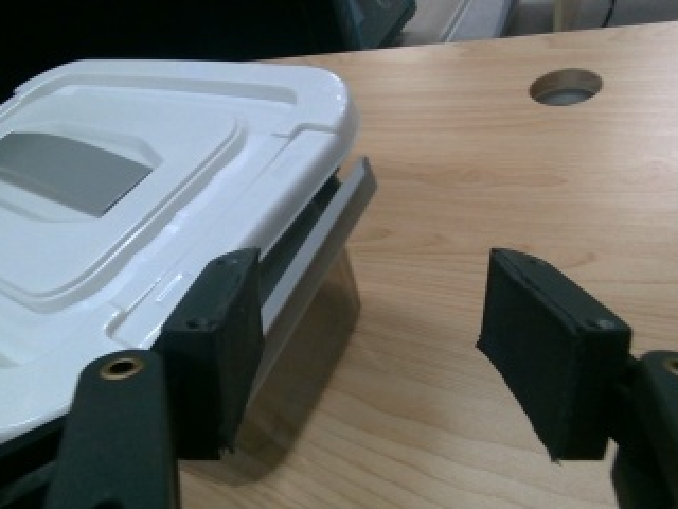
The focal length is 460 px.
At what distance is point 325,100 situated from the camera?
0.179m

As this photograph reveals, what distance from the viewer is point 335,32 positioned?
1.467 meters

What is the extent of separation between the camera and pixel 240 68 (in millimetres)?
214

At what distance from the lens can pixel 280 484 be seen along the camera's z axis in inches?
8.47

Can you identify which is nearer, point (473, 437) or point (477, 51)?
point (473, 437)

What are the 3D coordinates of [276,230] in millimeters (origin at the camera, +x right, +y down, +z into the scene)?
(-20, -8, 144)

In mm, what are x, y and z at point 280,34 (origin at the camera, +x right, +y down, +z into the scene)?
(-168, -633, 1323)

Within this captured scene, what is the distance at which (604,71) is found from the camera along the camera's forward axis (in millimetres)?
346

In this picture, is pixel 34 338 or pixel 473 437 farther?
pixel 473 437

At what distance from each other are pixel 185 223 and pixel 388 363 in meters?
0.129

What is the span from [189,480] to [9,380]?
0.147 meters

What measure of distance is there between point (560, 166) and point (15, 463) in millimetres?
311

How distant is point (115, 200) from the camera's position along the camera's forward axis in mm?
176

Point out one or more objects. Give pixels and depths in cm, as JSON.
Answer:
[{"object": "lid", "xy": [79, 213], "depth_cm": 17.8}]

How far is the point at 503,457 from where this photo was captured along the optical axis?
19.4cm

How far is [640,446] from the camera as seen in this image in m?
0.068

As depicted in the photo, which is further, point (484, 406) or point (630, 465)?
point (484, 406)
